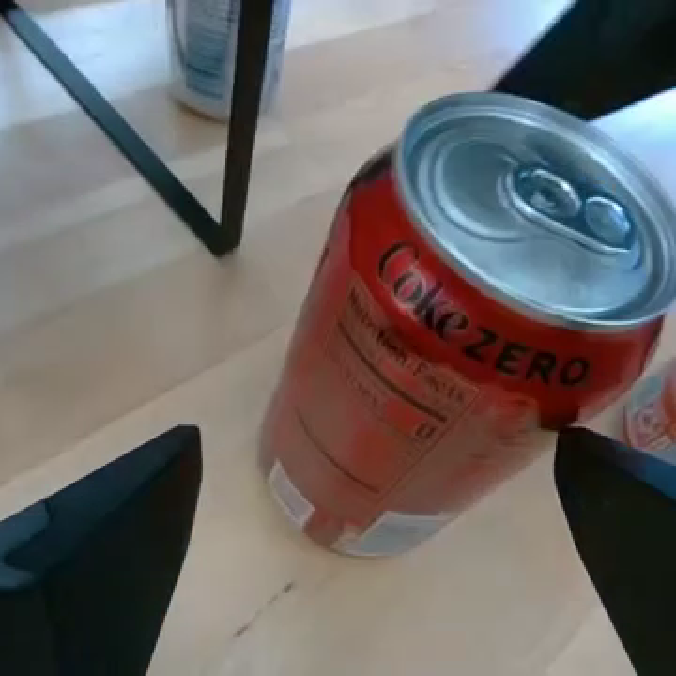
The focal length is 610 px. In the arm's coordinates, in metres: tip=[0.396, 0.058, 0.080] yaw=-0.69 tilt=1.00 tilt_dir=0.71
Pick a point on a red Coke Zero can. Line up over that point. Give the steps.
Red Coke Zero can: at (468, 322)
Going straight down, the gripper lands at: (377, 450)
Gap right in the image ≈ 0.004 m
Gap up in the image ≈ 0.006 m
Image right, in the arm's axes = (cos(yaw), sin(yaw)) = (cos(-0.69), sin(-0.69)) = (0.771, -0.637)
Image up, in the arm's axes = (-sin(yaw), cos(yaw)) = (0.637, 0.771)
Move = gap right * image right + gap up * image up = 0.004 * (0.771, -0.637) + 0.006 * (0.637, 0.771) = (0.007, 0.002) m
Goal = tip + move = (0.396, 0.058) + (0.007, 0.002) = (0.403, 0.060) m
Length of the move = sqrt(0.007^2 + 0.002^2) = 0.007 m
Lined up already (within 0.02 m)? 0.007 < 0.02, so yes
